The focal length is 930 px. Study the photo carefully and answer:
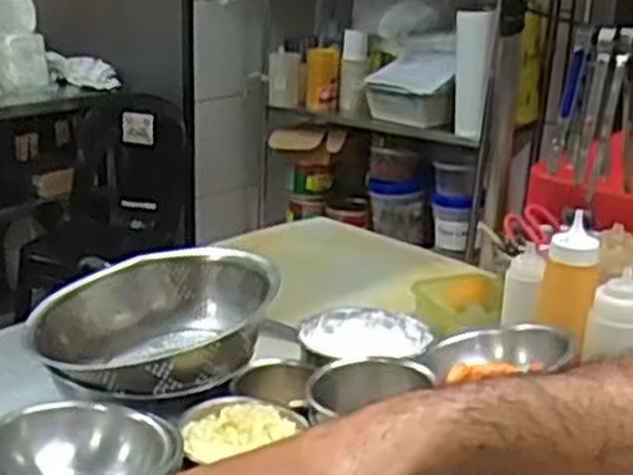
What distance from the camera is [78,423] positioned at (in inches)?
31.08

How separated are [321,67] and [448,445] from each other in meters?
2.360

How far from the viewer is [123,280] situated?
3.224 feet

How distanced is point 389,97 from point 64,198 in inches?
38.73

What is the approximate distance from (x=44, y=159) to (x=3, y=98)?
208 mm

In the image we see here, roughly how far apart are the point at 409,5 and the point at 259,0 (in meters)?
0.458

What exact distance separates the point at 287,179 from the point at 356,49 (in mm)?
447

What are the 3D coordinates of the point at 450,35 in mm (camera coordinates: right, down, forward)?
(346, -521, 2415)

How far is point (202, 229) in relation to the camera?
279.5 centimetres

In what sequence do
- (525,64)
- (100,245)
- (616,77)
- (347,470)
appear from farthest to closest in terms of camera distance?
(100,245) → (525,64) → (616,77) → (347,470)

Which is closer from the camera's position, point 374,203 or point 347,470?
point 347,470

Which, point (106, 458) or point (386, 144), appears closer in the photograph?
point (106, 458)

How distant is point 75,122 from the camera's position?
2.660m

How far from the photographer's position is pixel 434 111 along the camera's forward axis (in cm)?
244.2

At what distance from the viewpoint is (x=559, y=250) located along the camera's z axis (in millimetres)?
956

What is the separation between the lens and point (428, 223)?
2526 millimetres

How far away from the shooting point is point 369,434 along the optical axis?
0.311 meters

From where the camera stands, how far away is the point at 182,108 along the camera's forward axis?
2.692 m

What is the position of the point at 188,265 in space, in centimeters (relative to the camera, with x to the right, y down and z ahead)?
(-14.4, 3.1, 103.8)

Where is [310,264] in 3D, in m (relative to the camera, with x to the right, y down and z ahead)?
(-0.010, 0.041, 1.442)

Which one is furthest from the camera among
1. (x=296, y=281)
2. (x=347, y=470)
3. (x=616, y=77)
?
(x=296, y=281)

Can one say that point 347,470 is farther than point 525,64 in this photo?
No

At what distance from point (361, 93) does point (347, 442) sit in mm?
2318
